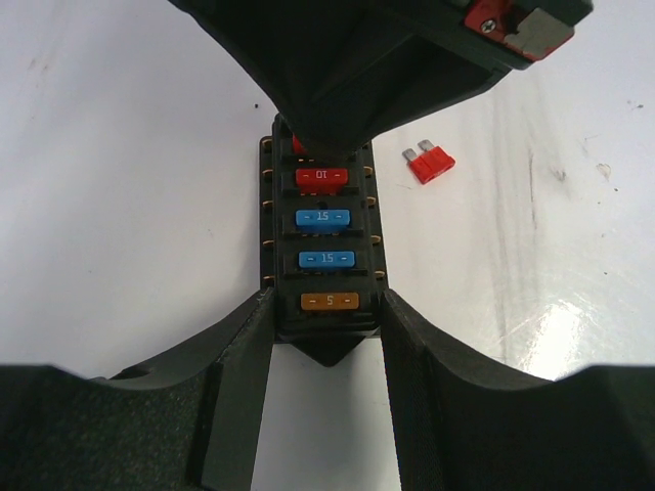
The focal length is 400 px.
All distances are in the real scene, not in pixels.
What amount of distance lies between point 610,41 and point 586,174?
91 millimetres

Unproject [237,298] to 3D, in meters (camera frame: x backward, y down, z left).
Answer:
(-0.167, 0.021, 0.037)

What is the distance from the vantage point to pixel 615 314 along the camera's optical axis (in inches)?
6.71

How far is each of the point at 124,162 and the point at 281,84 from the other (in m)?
0.112

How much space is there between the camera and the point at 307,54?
0.102 meters

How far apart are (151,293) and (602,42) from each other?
0.268 metres

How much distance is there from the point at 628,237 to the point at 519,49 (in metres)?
0.155

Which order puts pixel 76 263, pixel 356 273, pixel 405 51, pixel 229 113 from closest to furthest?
pixel 405 51 < pixel 356 273 < pixel 76 263 < pixel 229 113

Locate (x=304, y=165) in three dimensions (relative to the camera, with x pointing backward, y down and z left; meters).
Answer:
(-0.159, -0.033, 0.009)

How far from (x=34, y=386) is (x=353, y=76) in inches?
3.68

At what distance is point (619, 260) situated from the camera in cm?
17.9

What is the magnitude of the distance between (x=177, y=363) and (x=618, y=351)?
17.6 cm

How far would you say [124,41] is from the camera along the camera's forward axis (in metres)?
0.209

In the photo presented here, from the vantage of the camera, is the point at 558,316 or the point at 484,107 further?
the point at 484,107

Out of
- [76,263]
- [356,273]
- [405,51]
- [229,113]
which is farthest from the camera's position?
[229,113]

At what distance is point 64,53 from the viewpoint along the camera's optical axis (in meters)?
0.205

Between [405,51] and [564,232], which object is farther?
[564,232]

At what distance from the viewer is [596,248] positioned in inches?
7.09

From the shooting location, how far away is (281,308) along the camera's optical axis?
0.140 m

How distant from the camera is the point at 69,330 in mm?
160

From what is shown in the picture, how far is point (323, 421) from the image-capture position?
0.153 m

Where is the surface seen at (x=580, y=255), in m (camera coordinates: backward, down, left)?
(-0.179, 0.004, -0.114)

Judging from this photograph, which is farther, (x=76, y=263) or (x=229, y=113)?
(x=229, y=113)
